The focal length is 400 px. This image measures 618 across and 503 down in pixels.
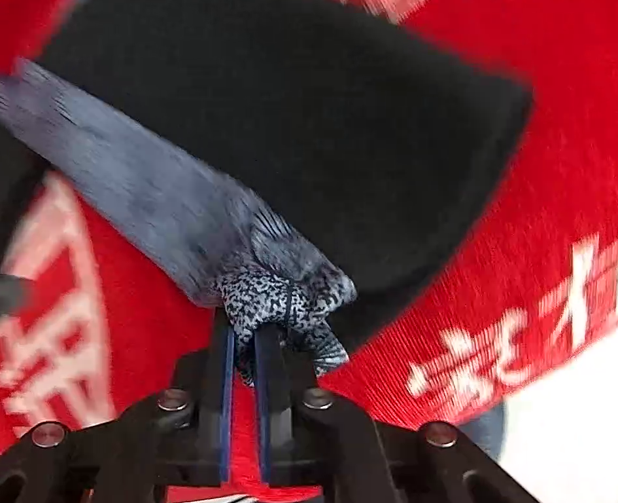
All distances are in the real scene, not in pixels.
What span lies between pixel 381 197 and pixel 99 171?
0.482 ft

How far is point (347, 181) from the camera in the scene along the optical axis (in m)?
0.159

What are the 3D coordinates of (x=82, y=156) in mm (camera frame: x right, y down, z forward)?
(-129, -53, 201)

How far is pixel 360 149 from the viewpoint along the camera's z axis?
157 millimetres

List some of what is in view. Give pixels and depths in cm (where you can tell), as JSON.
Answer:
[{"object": "pants", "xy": [301, 88], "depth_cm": 16.5}, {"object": "red blanket", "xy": [610, 47]}]

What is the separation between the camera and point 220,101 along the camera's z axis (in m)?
0.179

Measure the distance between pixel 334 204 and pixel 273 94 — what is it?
0.189ft

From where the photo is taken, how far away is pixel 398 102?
0.149 m

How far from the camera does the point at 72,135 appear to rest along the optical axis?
20.7 centimetres

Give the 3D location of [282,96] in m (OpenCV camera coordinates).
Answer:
(-0.010, -0.068, 0.168)

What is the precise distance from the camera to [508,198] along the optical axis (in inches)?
6.39

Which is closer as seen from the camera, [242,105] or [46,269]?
[242,105]

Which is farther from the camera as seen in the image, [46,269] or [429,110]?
[46,269]

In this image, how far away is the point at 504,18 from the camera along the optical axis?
148 millimetres

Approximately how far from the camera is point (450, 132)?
0.473ft

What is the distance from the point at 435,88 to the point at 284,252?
8.6cm

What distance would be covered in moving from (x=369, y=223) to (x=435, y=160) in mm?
36
